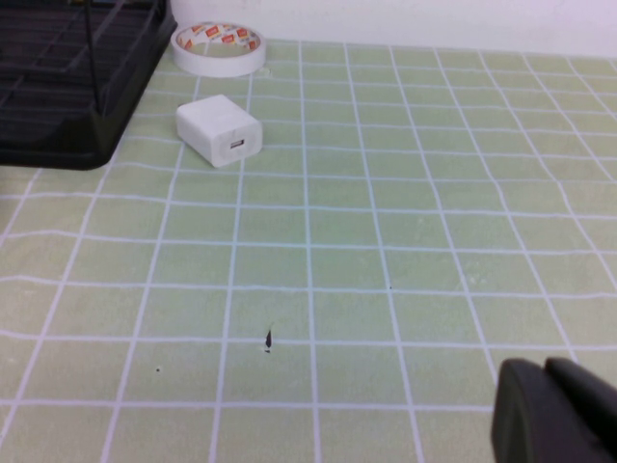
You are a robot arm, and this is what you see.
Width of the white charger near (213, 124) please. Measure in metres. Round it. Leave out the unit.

0.06

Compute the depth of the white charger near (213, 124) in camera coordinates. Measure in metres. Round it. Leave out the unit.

0.45

